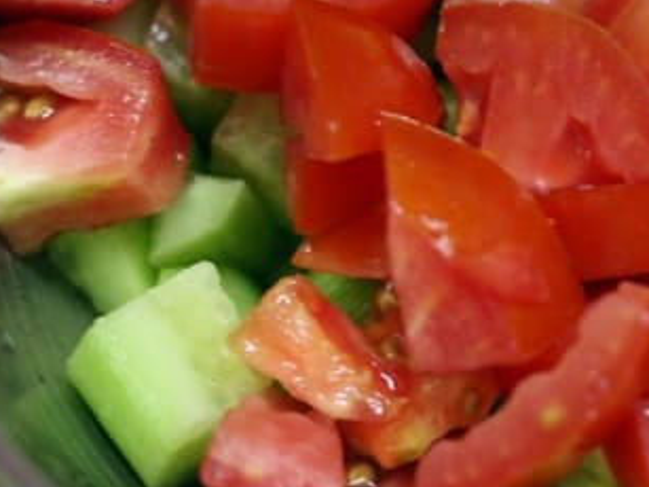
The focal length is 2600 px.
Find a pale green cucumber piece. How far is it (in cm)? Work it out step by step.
Location: (163, 373)
Opposite edges: (140, 479), (193, 265)
Size in the image = sqrt((193 - 140)^2 + (479 - 265)^2) = 220 px
Physical size: about 2.5 cm
Distance = focal length * physical size / size in the image = 2600 * 2.5 / 220 = 29.5 cm
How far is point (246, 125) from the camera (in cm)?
31.8
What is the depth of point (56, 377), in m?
0.31
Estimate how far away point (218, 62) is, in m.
0.31
